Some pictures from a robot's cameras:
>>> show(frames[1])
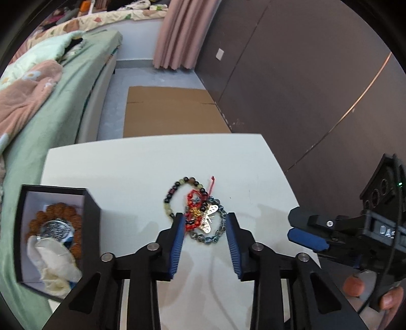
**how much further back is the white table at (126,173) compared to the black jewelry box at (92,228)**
7.4 cm.

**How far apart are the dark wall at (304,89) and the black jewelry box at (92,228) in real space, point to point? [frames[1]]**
75.7 cm.

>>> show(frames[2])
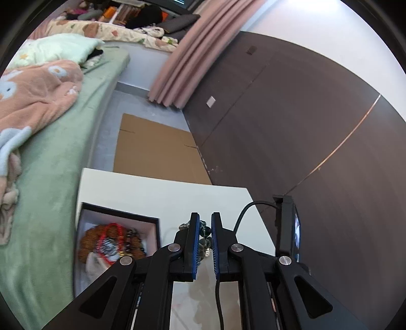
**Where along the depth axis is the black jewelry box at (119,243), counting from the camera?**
16.3 cm.

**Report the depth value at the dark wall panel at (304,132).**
63.0 cm.

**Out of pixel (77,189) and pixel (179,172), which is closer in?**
Pixel (77,189).

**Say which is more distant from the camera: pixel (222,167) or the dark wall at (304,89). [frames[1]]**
The dark wall at (304,89).

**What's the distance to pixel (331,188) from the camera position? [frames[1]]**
44.3 cm.

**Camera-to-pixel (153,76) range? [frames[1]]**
112.7 cm.

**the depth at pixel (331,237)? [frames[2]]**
46.5 cm.

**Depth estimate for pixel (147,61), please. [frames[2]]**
110.9 cm.

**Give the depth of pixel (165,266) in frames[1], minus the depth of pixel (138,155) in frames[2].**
-83.6 cm.

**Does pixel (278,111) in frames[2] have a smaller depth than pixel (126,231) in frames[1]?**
No.

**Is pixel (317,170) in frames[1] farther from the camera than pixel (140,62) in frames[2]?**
No.

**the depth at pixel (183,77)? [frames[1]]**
124.4 cm.

